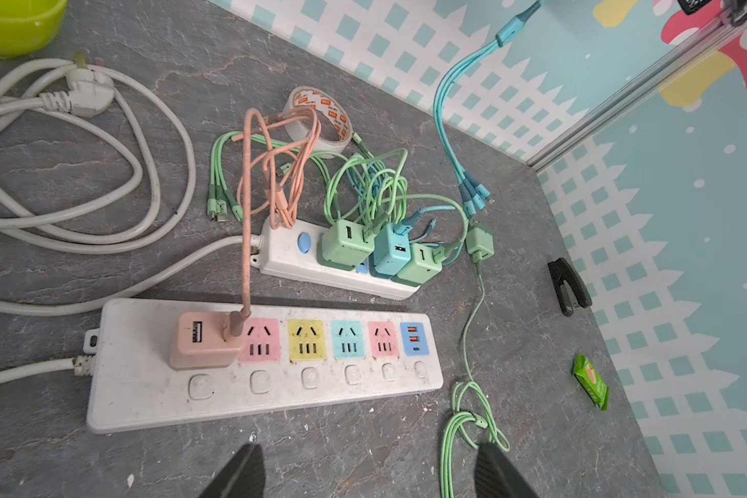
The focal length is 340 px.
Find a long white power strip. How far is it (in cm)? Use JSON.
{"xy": [134, 375], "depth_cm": 21.9}
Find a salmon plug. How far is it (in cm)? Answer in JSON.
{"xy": [203, 341], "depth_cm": 20.8}
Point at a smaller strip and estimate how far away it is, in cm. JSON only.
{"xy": [295, 259], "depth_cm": 32.4}
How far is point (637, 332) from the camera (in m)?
0.697
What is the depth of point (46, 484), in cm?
20.0
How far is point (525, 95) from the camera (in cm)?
72.7
